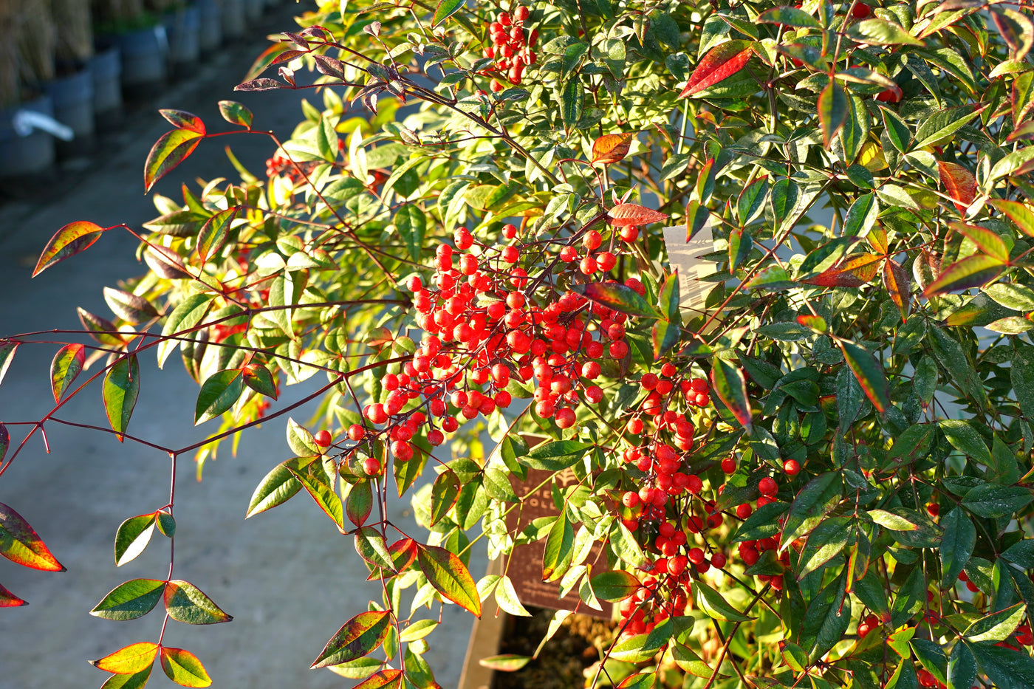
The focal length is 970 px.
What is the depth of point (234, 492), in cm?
191.0
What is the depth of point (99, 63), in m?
3.10
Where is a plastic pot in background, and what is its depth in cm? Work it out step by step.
Pixel: (74, 110)
Edges: (72, 74), (75, 153)
Size in the image = √((75 - 72)² + (153 - 74)²) = 79 px
Physical size ≈ 24.2 cm
Distance = focal length × physical size / size in the image = 970 × 24.2 / 79 = 297.1 cm
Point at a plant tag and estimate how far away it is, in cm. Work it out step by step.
Pixel: (690, 264)
Edges: (684, 224), (696, 314)
Size in the image = √((696 - 684)² + (314 - 224)²) = 91 px
Physical size ≈ 6.8 cm
Distance = focal length × physical size / size in the image = 970 × 6.8 / 91 = 72.5 cm
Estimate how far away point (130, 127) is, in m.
3.24
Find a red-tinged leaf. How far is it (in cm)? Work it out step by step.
Pixel: (617, 298)
Edges: (573, 286), (656, 312)
Size in the image = √((656 - 573)² + (312 - 286)²) = 87 px
Physical size ≈ 4.9 cm
Distance = focal length × physical size / size in the image = 970 × 4.9 / 87 = 54.6 cm
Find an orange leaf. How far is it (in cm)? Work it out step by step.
Pixel: (849, 272)
Edges: (801, 281), (881, 260)
Size in the image = √((881 - 801)² + (281 - 260)²) = 83 px
Physical size ≈ 4.9 cm
Distance = focal length × physical size / size in the image = 970 × 4.9 / 83 = 57.3 cm
